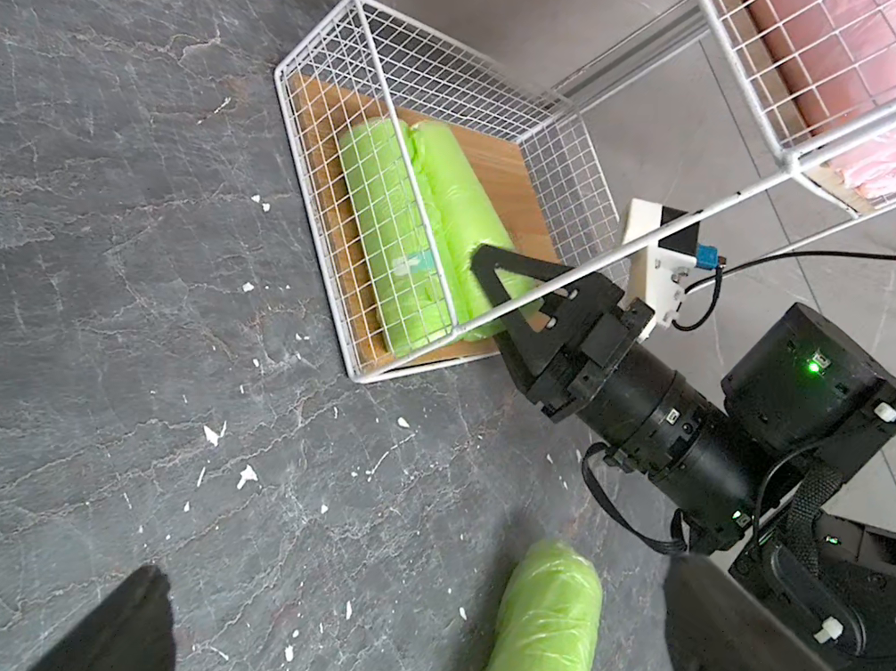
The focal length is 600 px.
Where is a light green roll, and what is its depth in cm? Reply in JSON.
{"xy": [368, 148], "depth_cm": 35.1}
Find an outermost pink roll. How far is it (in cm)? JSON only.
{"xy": [867, 29], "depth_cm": 20.2}
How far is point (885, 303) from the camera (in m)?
0.579
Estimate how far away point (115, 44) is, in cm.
31.2
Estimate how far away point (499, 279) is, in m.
0.362
